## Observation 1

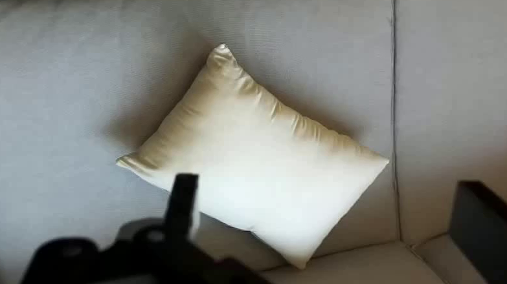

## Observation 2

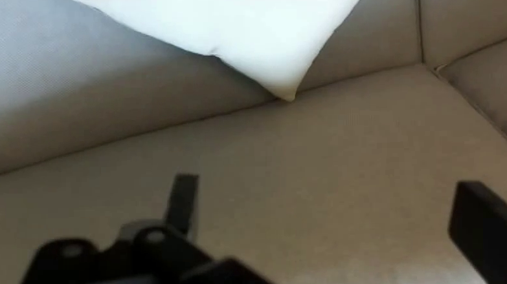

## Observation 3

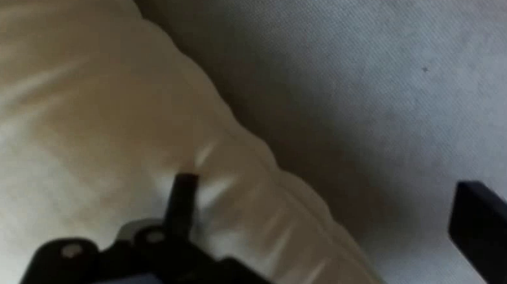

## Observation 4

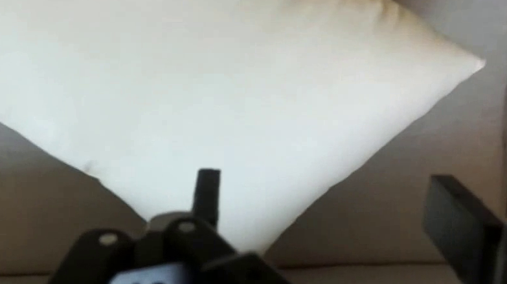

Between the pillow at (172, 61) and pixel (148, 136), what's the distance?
2.1 inches.
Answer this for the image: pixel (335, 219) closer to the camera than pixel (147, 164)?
No.
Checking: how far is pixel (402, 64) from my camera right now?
13.0 inches.
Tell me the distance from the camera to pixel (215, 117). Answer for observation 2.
31.7 inches.
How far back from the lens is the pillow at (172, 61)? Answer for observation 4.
12.0 inches.
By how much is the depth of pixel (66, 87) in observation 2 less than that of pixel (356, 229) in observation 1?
12.3 inches.
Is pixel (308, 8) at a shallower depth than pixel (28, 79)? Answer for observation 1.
No.
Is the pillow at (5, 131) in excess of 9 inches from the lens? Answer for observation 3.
No.
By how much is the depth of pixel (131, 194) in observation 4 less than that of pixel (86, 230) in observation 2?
11.3 inches.
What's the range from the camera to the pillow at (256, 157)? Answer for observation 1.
31.8 inches.
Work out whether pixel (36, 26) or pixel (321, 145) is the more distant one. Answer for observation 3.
Pixel (321, 145).
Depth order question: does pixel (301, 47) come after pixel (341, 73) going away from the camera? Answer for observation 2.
No.
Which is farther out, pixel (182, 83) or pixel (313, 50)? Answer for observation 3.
Pixel (313, 50).
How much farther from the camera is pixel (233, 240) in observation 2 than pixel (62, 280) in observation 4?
18.7 inches.
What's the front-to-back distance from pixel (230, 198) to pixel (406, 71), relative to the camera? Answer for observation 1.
8.5 inches.
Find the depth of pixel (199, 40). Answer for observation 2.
25.2 inches.
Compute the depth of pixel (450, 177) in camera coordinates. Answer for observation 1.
43.6 inches.
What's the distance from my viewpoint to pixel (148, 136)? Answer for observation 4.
12.6 inches.
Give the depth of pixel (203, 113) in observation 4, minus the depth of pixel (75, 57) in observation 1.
-19.9 inches.
